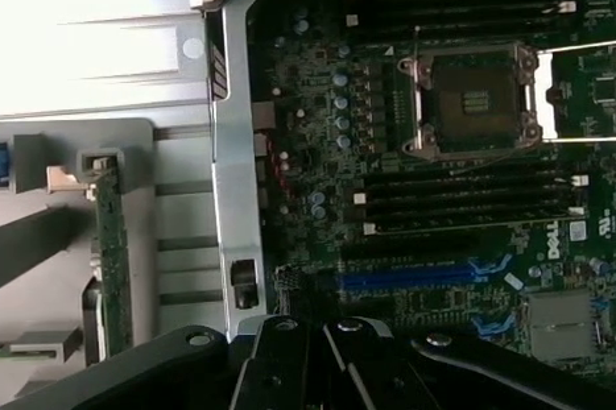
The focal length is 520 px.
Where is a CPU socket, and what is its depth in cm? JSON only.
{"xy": [472, 91], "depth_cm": 35.0}
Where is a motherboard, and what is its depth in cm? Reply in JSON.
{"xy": [467, 129], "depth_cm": 35.1}
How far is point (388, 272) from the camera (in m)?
0.355
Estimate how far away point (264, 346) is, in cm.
10.1
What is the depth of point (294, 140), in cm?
35.1
